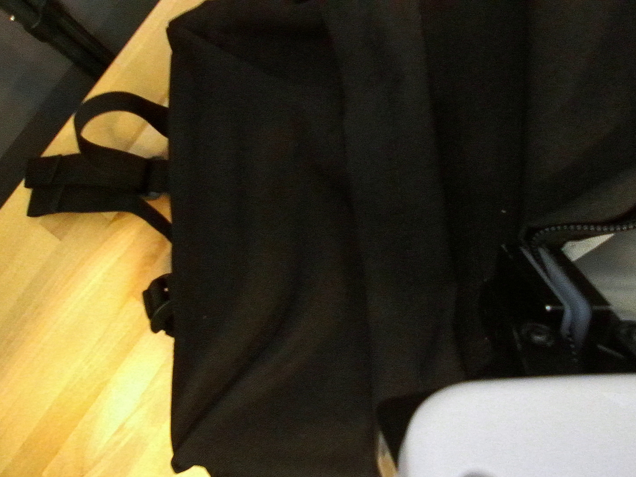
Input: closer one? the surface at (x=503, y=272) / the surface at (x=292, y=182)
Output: surface at (x=503, y=272)
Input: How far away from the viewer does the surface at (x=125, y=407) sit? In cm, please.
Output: 35.2
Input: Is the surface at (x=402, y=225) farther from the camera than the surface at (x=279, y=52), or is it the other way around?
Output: surface at (x=279, y=52)
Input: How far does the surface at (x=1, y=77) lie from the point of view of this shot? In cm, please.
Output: 50.8
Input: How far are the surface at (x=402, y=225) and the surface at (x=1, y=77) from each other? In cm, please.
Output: 50.4
